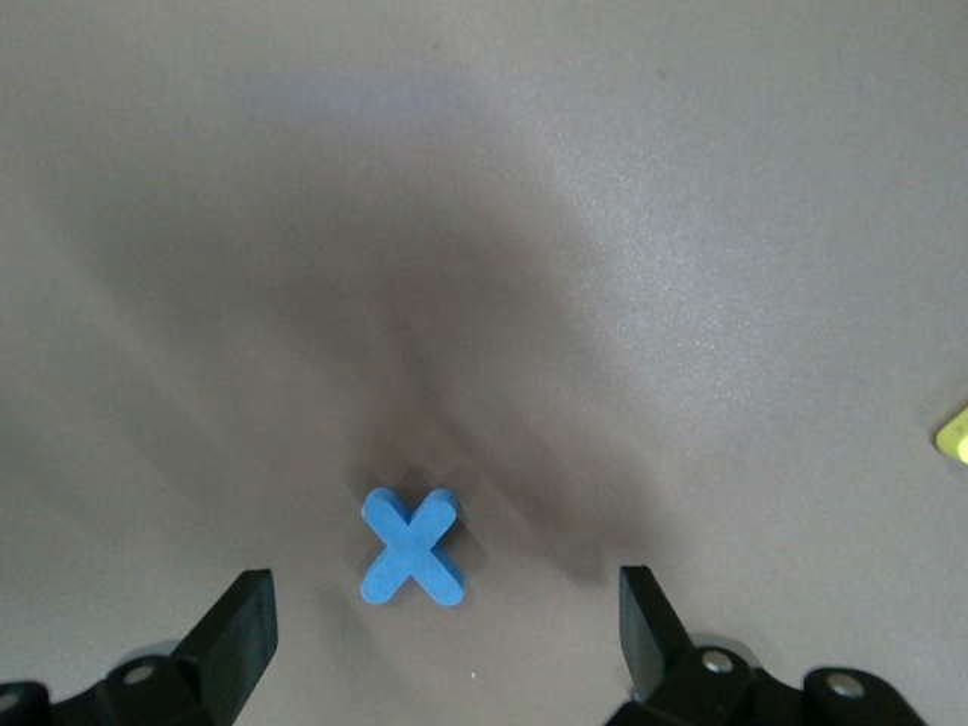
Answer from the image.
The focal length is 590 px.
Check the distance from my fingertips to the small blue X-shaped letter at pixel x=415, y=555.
1.2 centimeters.

